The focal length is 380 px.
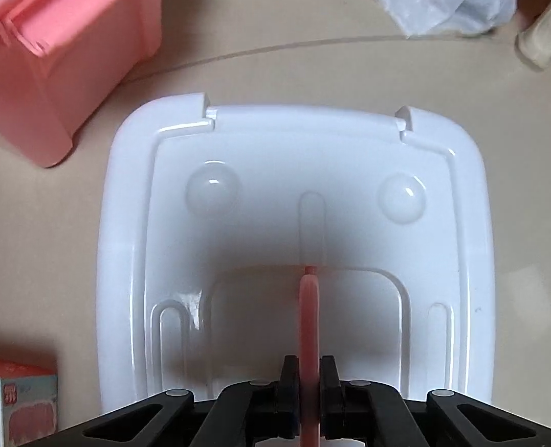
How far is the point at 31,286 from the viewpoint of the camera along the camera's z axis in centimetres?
22.0

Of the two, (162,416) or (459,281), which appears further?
(459,281)

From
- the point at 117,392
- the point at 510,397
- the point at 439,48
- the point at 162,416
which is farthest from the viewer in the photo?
the point at 439,48

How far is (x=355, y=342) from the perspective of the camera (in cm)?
14.7

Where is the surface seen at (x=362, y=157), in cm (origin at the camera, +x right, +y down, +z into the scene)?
(3.8, -3.0, 16.5)

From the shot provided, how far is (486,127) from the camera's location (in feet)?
1.00

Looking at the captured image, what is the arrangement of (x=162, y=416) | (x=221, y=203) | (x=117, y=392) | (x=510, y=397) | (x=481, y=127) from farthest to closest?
(x=481, y=127) → (x=510, y=397) → (x=221, y=203) → (x=117, y=392) → (x=162, y=416)

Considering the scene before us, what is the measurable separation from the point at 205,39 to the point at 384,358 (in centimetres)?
28.8

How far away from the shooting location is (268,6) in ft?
1.06

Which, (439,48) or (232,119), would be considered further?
(439,48)

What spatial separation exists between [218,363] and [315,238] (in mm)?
62

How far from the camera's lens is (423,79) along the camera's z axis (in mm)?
314

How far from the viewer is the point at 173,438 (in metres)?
0.07

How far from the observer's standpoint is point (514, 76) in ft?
1.12

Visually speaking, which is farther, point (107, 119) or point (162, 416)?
point (107, 119)

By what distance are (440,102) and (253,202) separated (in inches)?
9.50

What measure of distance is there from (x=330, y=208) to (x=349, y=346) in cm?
5.7

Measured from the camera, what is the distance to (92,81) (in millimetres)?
235

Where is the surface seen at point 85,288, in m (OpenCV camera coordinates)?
(-0.125, 0.038, 0.224)

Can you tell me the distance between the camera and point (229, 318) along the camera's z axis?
0.456 ft

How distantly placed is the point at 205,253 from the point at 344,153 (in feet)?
0.24

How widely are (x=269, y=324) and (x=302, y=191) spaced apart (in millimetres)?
55

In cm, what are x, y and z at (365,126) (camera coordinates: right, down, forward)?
(4.0, -4.5, 16.7)
